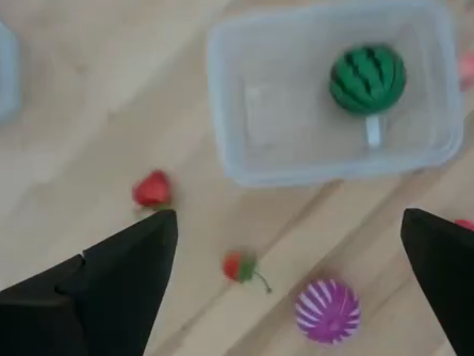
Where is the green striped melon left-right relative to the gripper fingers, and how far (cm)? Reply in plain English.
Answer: 7.3 cm right to line up with the green striped melon.
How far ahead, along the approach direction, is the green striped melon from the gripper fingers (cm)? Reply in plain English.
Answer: Approximately 18.1 cm.
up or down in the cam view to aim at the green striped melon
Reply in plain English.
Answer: In the picture, up.
